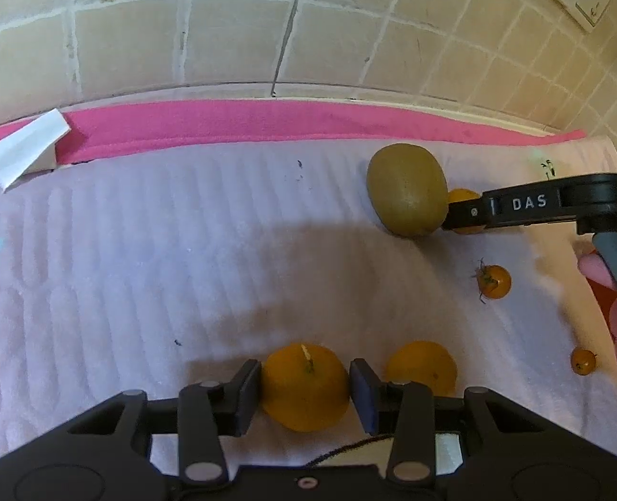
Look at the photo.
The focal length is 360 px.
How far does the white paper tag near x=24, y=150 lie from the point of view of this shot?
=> 16.1 cm
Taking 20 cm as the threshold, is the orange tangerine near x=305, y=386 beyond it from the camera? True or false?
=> false
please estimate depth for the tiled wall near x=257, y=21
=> 20.8 cm
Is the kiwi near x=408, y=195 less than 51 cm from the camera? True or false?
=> true
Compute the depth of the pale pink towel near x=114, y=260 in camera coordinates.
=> 16.8 cm
